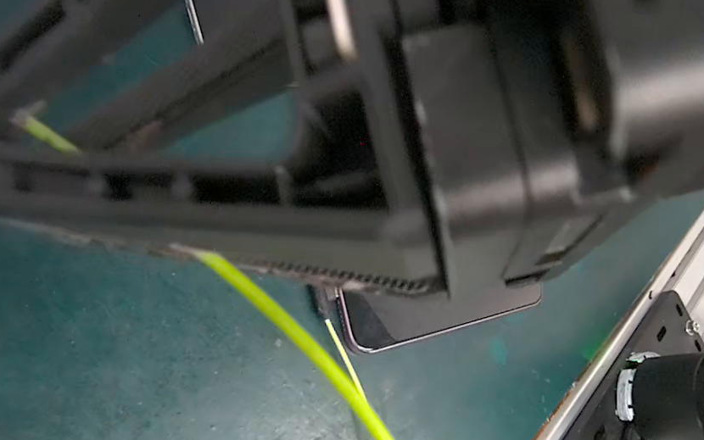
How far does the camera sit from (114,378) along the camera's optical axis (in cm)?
25.1

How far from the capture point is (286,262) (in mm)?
99

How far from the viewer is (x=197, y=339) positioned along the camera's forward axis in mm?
270

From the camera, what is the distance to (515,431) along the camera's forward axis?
1.109 ft

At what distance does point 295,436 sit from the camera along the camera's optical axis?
0.28 metres

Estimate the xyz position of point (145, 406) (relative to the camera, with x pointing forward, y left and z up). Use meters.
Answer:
(0.252, 0.086, -0.076)

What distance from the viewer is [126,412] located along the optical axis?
9.81 inches

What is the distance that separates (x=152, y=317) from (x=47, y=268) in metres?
0.04

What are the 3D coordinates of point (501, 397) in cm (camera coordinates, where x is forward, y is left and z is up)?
(34.0, -9.5, -10.4)

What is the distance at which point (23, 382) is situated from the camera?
23.7 centimetres

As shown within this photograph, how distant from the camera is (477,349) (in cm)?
34.0

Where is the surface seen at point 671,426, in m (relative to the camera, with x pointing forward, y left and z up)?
(0.336, -0.209, -0.126)

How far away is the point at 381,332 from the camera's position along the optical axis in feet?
1.01
